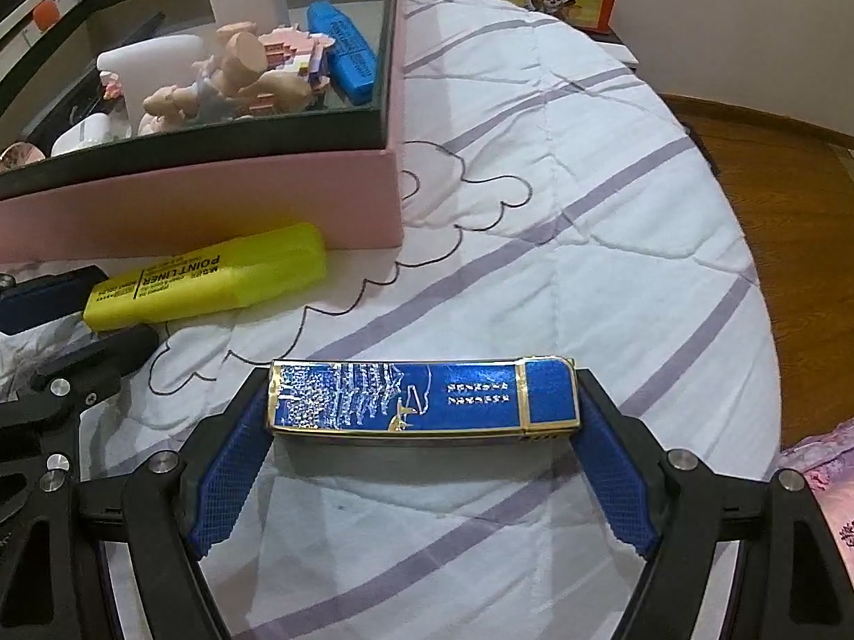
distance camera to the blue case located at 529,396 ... 4in
